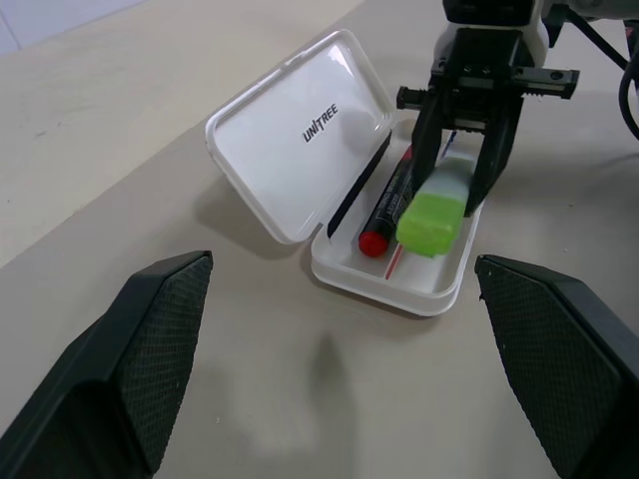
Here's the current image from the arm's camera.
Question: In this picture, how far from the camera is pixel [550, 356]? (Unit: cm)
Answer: Roughly 7.1 centimeters

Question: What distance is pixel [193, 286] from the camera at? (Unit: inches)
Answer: Roughly 3.5 inches

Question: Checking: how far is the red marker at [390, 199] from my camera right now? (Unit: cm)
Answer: Roughly 25.2 centimeters

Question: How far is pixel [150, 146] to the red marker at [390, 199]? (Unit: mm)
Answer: Roughly 222 millimeters

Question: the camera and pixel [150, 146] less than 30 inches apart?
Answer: Yep

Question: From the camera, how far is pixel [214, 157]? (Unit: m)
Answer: Roughly 0.201 meters

